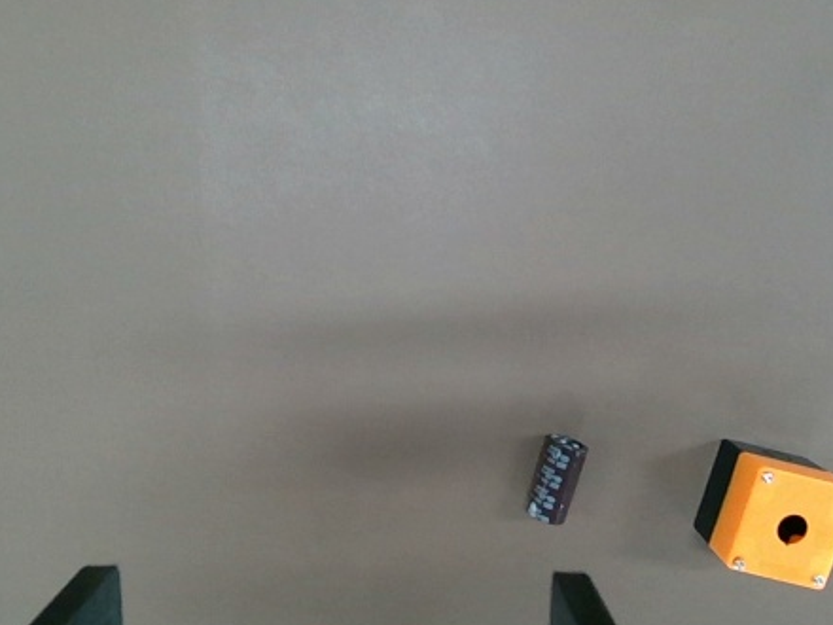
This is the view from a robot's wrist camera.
the orange box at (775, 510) L-R distance from jaws = right by 27.9 cm
remaining stroke from the fingertips to the orange box = 32.5 cm
